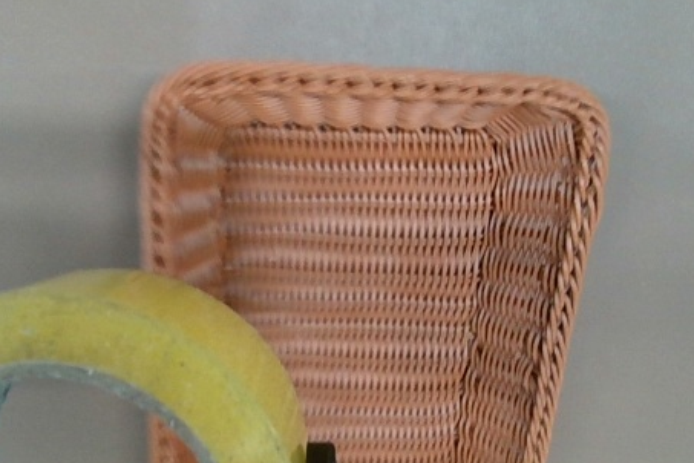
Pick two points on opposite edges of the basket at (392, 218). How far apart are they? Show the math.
Physical span ≈ 24.1 cm
Edges: (143, 246), (572, 322)
Apparent span = √((572 - 143)² + (322 - 246)²) = 436 px
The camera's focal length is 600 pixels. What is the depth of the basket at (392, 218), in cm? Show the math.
Distance from the camera = focal length · physical span / apparent span = 600 · 24.1 / 436 = 33.2 cm
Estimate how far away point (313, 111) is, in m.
0.326
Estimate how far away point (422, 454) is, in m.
0.420
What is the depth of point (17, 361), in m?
0.119
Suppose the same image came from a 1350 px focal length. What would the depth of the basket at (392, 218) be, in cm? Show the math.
Distance from the camera = focal length · physical span / apparent span = 1350 · 24.1 / 436 = 74.6 cm
